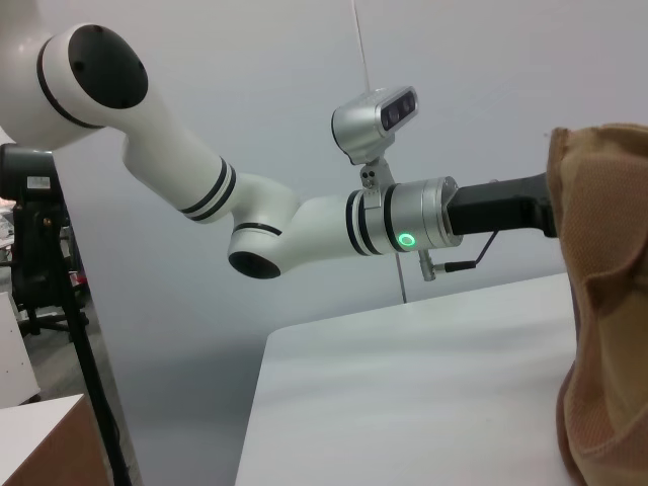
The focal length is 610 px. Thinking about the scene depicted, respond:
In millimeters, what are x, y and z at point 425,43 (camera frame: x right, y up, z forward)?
(120, 255, 779)

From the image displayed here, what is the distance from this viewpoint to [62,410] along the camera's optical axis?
4.066 ft

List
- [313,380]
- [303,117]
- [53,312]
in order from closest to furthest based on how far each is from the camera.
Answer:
1. [313,380]
2. [303,117]
3. [53,312]

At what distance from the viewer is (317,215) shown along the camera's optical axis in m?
0.57

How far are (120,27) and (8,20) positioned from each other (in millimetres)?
372

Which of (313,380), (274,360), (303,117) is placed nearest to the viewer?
(313,380)

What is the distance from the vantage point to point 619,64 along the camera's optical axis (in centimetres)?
78.6

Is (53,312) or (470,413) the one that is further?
(53,312)

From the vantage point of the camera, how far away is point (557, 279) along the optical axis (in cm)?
79.0

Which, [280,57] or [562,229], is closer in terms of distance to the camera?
[562,229]

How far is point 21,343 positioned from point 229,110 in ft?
8.46

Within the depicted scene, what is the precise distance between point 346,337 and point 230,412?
24.9cm

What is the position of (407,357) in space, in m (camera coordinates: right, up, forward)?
(0.079, -0.117, 0.634)

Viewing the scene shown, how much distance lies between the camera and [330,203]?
56.8 centimetres

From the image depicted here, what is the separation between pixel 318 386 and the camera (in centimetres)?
61.0

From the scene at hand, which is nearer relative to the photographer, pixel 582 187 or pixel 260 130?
pixel 582 187

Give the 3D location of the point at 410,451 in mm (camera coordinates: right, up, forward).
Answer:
(60, -156, 465)

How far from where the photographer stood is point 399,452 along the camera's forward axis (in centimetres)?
46.8

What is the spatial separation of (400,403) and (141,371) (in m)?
0.46

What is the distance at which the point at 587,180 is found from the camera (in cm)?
31.2

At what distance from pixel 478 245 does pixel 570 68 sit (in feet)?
0.83

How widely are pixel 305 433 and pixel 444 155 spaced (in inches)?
17.05

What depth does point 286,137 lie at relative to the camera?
798mm
